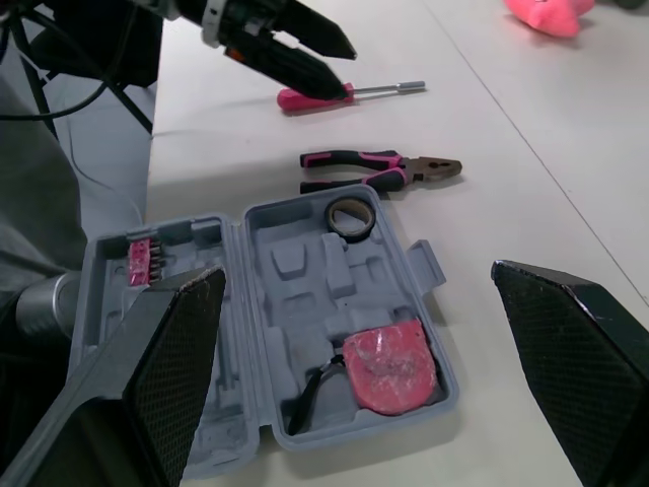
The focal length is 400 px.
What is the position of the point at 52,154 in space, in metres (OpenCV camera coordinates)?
(-0.553, -0.176, 0.786)

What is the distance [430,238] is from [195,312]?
29.1 centimetres

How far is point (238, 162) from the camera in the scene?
40.5 centimetres

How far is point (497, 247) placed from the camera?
1.116ft

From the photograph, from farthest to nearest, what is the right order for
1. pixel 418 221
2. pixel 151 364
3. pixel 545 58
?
1. pixel 545 58
2. pixel 418 221
3. pixel 151 364

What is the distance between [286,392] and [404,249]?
0.506ft

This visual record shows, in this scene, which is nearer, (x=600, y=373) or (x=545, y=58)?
(x=600, y=373)

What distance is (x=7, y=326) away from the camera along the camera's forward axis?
0.350 m

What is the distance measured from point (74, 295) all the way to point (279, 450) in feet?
0.889

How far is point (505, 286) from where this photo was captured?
9.7cm

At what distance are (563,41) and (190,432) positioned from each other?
2.160 ft

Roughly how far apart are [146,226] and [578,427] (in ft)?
1.087

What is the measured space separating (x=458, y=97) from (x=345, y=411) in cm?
37.7

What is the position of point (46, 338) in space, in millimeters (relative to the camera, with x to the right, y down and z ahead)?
(-257, 88, 357)

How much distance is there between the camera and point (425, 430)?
0.257 m

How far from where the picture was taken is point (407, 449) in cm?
25.0

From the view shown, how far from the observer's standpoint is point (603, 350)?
2.49 inches

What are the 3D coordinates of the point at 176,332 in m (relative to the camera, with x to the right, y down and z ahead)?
(-0.027, 0.016, 0.070)

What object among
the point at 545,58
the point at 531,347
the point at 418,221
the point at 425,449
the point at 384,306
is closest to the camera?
the point at 531,347

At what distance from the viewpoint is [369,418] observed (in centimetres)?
24.8

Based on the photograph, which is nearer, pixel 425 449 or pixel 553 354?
pixel 553 354

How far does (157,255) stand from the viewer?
1.087 feet

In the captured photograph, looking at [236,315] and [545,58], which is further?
[545,58]
